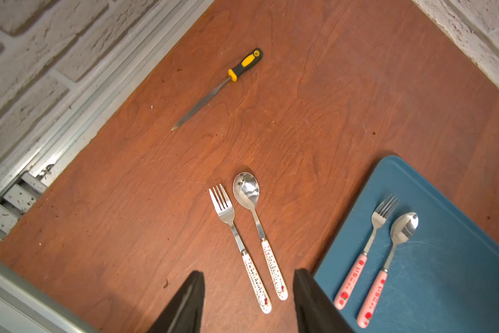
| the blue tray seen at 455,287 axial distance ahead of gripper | 14.3 cm |
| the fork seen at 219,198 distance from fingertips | 18.9 cm |
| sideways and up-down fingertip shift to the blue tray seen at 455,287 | 35.3 cm to the right, 23.6 cm down |
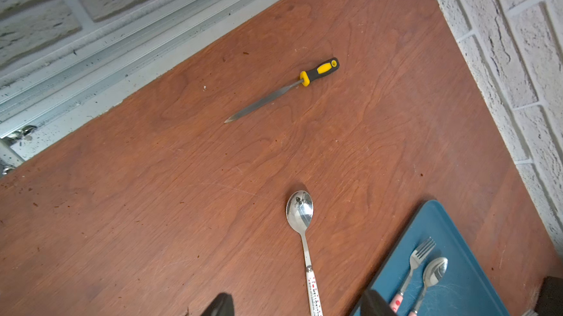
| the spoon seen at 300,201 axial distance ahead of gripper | 15.9 cm |
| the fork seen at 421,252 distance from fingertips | 34.1 cm |
